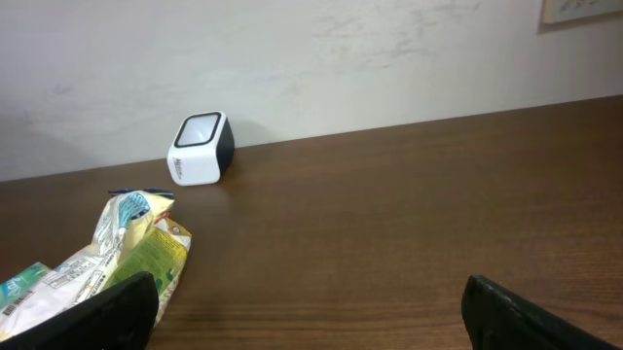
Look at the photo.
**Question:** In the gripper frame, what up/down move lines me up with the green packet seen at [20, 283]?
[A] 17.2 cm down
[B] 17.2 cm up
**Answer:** A

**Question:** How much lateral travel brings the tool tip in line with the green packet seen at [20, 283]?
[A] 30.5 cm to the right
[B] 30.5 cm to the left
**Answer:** B

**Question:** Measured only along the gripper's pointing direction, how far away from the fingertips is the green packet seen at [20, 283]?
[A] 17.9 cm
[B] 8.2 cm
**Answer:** A

